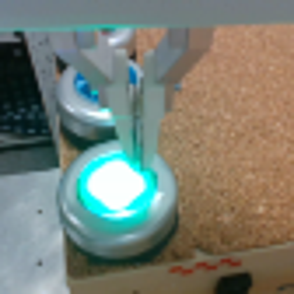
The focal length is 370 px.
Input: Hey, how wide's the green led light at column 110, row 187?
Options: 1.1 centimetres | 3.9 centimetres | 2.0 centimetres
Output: 3.9 centimetres
